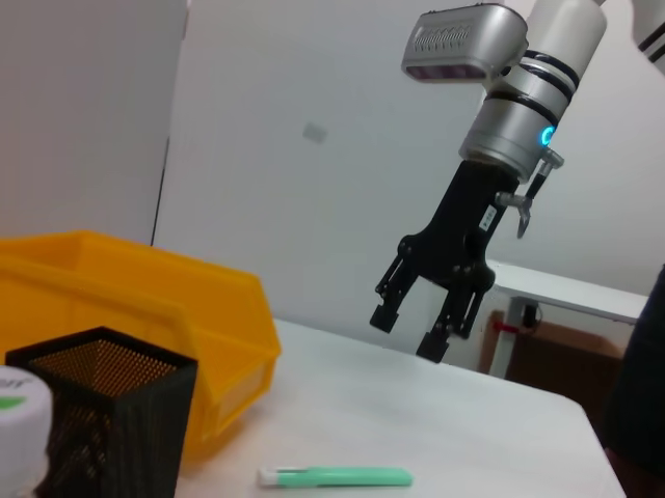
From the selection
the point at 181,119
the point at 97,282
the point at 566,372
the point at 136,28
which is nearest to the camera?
the point at 97,282

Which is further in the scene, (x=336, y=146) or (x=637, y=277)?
(x=637, y=277)

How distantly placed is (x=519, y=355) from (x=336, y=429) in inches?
73.35

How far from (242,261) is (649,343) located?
74.2 cm

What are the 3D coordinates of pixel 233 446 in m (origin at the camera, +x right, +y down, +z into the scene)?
(-0.073, 0.154, 0.501)

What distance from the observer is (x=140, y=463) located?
33.7cm

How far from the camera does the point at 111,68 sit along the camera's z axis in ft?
2.41

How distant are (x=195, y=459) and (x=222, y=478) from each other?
30mm

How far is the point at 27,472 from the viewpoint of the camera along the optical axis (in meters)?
0.14

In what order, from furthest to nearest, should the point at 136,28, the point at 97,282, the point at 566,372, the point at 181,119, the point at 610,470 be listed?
1. the point at 566,372
2. the point at 181,119
3. the point at 136,28
4. the point at 610,470
5. the point at 97,282

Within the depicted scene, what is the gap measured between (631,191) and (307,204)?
203.4cm

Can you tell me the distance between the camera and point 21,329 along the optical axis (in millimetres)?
475

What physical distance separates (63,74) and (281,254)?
36.3 cm

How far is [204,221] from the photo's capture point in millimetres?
903

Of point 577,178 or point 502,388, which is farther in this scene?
point 577,178

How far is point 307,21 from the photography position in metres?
0.84

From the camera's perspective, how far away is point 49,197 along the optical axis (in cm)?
67.0

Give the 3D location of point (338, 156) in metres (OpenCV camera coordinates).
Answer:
(0.017, -0.130, 0.855)

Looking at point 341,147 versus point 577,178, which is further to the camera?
point 577,178

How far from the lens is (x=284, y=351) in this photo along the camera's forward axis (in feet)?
2.42

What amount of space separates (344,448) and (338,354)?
236mm

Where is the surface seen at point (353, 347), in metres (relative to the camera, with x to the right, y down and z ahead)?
(0.036, 0.122, 0.806)

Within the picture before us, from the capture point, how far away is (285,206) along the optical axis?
87.7cm
